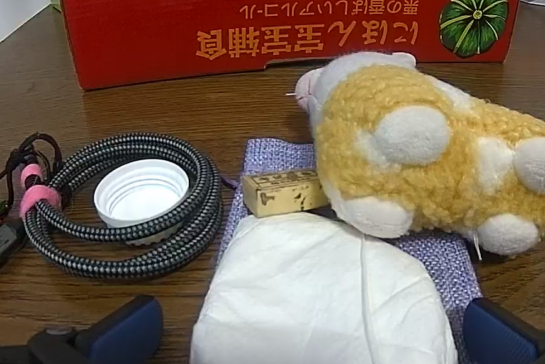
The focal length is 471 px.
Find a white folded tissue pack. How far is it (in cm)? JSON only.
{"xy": [324, 323], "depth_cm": 13.2}
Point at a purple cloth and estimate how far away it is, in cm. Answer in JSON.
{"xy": [444, 273], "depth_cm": 15.9}
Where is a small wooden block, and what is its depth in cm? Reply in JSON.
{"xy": [283, 194], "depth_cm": 17.6}
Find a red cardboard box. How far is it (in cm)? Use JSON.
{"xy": [292, 33], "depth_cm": 30.0}
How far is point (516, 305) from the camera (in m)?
0.16
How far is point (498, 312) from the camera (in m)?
0.12
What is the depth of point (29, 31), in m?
0.42
